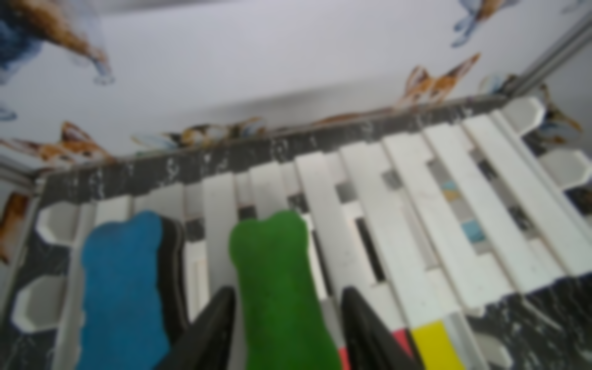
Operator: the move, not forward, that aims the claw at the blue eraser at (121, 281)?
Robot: 7.2 cm to the left, 1.2 cm up
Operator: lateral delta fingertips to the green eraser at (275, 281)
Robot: 0.6 cm to the left
